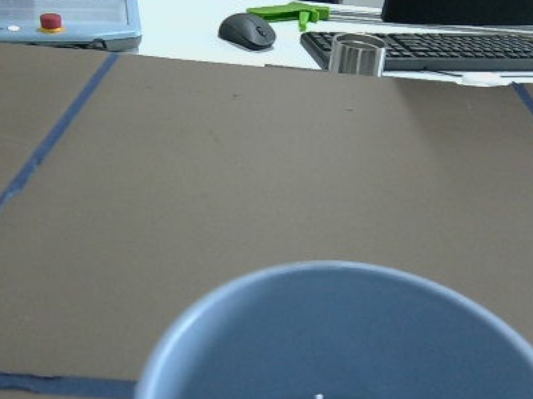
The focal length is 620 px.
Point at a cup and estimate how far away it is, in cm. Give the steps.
Pixel: (358, 54)
Endpoints: (331, 52), (383, 55)
Size in pixels = √((383 - 331)² + (55 - 52)²) = 52 px
True size ≈ 5.4 cm
Distance = focal length × true size / size in pixels = 620 × 5.4 / 52 = 64.4 cm
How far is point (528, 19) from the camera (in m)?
0.721
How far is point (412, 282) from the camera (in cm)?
21.1
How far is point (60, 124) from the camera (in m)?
0.464
